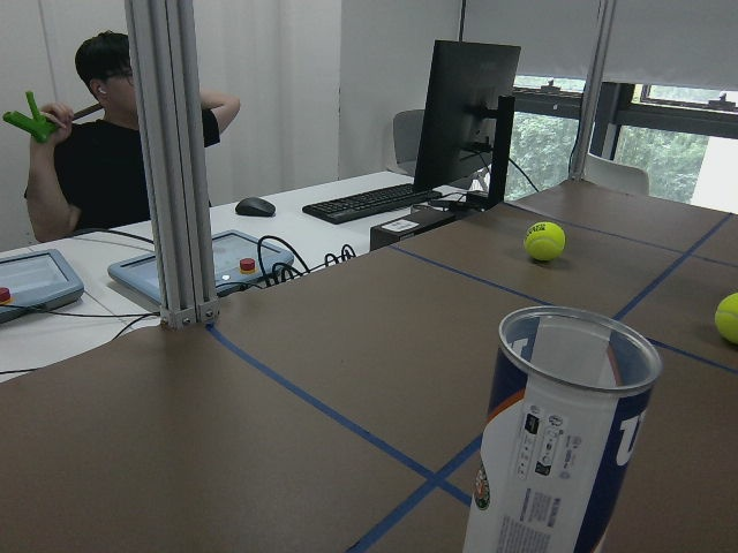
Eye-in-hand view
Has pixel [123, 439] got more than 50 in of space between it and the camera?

no

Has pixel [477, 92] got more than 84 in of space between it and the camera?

no

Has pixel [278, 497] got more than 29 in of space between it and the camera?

no

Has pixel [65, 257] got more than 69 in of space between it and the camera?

no

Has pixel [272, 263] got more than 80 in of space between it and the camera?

no

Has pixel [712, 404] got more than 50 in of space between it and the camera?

no

